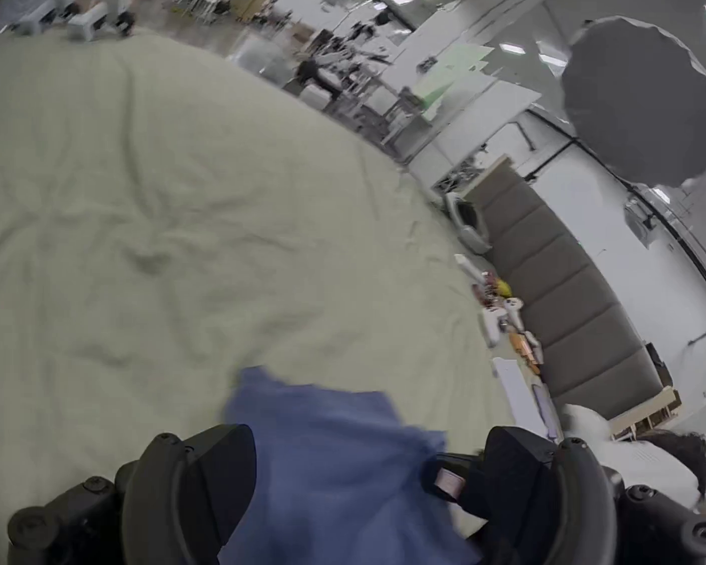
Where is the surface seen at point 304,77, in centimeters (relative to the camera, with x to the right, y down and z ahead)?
(-68.0, -270.6, 311.7)

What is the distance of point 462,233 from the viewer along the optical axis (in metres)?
0.96

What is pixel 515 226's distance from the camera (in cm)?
98.5

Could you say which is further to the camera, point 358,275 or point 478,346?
point 478,346

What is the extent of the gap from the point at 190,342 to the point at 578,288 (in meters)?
1.01

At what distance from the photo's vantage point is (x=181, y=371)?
0.17 meters

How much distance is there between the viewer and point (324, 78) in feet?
10.16

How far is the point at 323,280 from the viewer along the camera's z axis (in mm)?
337

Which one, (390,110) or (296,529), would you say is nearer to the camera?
(296,529)

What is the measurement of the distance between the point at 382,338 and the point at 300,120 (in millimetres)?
616

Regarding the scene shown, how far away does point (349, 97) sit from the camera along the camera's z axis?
12.372 ft

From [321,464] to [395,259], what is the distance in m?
0.39

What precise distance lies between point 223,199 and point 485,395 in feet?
1.62

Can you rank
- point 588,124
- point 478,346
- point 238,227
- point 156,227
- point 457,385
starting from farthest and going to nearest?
point 588,124, point 478,346, point 457,385, point 238,227, point 156,227

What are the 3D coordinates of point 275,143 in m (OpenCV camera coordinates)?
(-0.148, -0.264, 0.489)

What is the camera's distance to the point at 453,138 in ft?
9.44

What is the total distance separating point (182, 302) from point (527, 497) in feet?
0.79

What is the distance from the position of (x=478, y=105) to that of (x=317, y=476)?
368.8cm

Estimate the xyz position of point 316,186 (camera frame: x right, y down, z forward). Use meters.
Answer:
(-0.065, -0.169, 0.480)

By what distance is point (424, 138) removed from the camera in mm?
3418

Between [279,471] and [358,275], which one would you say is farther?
[358,275]

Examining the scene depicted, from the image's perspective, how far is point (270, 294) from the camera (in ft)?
0.88

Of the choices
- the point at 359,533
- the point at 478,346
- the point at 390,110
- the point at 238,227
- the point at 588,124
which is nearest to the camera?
the point at 359,533
